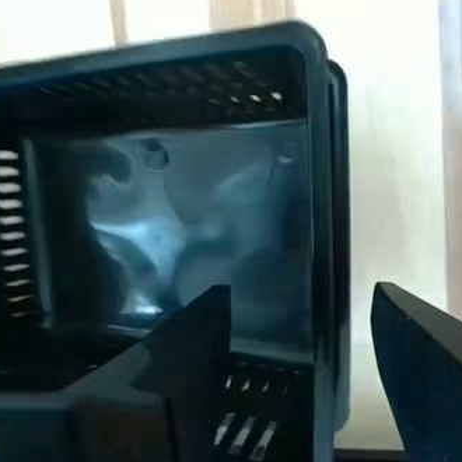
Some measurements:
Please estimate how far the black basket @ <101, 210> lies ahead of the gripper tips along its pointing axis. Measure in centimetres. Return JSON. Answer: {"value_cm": 10.5}
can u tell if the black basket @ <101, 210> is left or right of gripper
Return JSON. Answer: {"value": "left"}
